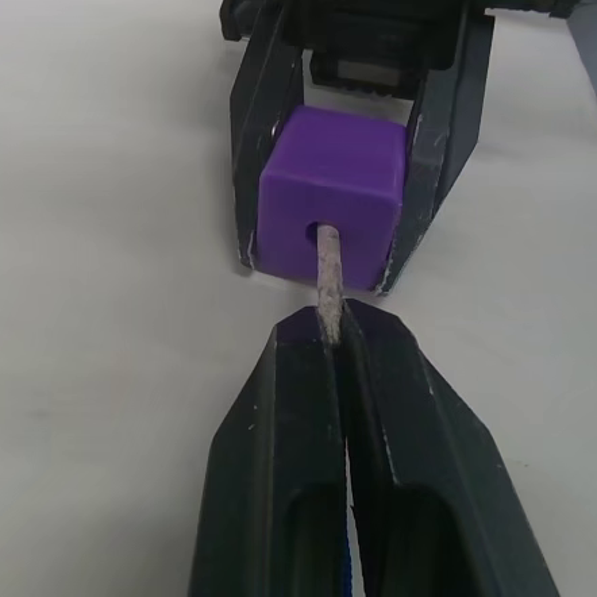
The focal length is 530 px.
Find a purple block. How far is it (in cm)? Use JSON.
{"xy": [332, 210], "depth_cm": 11.4}
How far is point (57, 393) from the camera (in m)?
0.11
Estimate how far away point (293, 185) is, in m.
0.11
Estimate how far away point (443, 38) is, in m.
0.13
